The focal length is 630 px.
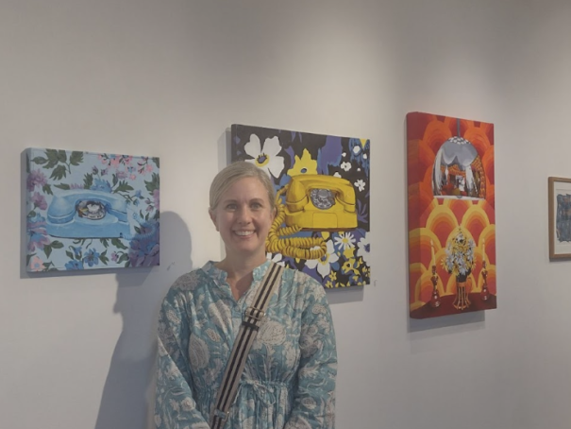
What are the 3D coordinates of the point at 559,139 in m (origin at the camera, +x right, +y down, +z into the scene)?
(1.38, -0.38, 3.27)

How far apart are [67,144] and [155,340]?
23.9 inches

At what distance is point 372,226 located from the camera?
2398mm

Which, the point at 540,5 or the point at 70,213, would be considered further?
the point at 540,5

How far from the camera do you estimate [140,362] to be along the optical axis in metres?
1.78

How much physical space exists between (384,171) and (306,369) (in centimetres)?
101

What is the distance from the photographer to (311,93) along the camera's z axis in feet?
7.35

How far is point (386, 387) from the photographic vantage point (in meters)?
2.42

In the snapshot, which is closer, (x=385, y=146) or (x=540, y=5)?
(x=385, y=146)

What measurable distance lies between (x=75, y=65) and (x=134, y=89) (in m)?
0.18

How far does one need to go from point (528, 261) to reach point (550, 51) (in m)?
1.07

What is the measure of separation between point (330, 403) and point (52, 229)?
2.85 ft

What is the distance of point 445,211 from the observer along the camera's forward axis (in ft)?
8.57

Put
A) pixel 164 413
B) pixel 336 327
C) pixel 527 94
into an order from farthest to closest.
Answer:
pixel 527 94 > pixel 336 327 > pixel 164 413

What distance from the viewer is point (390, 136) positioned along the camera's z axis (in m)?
2.48

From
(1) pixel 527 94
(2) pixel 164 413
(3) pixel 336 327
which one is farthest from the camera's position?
(1) pixel 527 94

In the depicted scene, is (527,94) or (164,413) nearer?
(164,413)

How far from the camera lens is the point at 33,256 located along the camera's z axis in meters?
1.57

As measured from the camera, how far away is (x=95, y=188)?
5.52 ft

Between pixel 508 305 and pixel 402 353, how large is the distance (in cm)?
73

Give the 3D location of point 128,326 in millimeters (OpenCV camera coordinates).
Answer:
(-441, 314, 1761)

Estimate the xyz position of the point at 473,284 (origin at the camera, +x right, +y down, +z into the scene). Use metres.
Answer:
(0.79, 0.30, 2.72)

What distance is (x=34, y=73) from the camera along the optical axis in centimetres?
160
